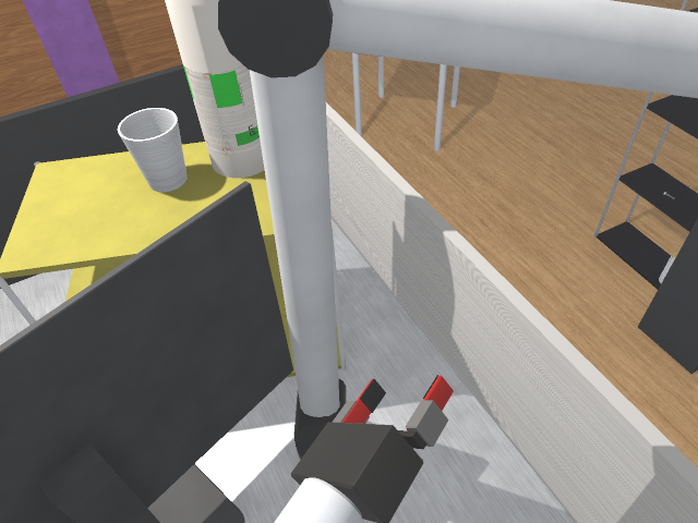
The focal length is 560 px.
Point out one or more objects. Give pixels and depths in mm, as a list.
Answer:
- cup [158, 150]: 694 mm

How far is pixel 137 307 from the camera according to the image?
0.524 meters

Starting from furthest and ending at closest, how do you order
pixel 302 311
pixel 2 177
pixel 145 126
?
1. pixel 2 177
2. pixel 145 126
3. pixel 302 311

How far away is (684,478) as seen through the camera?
0.578 metres

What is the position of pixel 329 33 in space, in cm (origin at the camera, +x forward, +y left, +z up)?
(33.5, 1.1, 13.7)

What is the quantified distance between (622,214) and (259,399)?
1932 millimetres

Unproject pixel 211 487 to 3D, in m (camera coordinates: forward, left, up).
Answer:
(0.791, 0.196, -0.321)

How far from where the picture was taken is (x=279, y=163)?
1.387 ft

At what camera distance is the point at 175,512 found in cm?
77.0

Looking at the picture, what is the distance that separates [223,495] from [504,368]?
44.6cm

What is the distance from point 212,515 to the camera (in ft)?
2.509

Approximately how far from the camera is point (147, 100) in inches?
47.17

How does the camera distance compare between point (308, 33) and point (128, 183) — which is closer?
point (308, 33)

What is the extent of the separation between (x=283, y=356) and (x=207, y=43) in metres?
0.413

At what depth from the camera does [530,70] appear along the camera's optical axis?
36.5 centimetres

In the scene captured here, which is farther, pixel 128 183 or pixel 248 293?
pixel 128 183

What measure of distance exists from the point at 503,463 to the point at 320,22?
2.247 feet

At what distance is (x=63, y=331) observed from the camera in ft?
1.549
